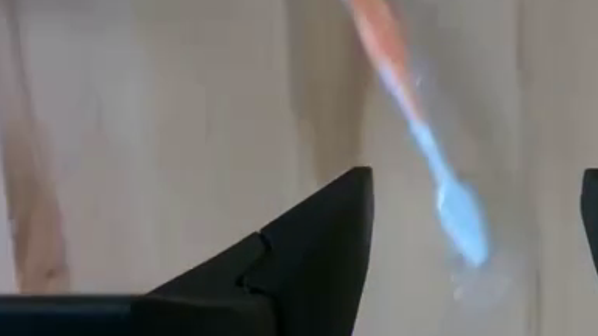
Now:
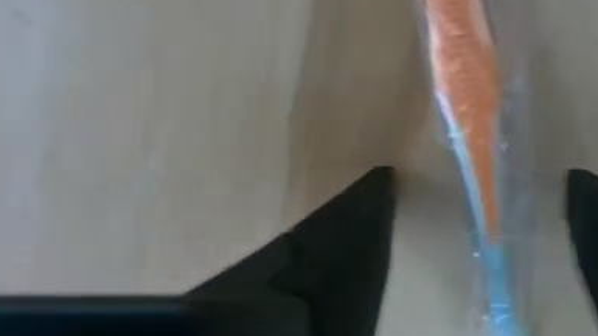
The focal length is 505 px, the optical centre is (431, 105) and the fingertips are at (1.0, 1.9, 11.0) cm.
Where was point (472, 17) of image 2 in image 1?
[379, 6]
